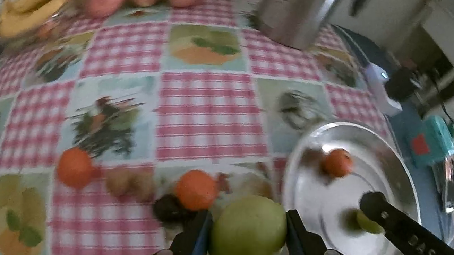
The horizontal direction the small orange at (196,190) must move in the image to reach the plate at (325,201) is right.
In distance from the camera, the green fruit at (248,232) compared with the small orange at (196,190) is closer.
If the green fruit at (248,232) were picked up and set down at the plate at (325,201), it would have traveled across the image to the right.
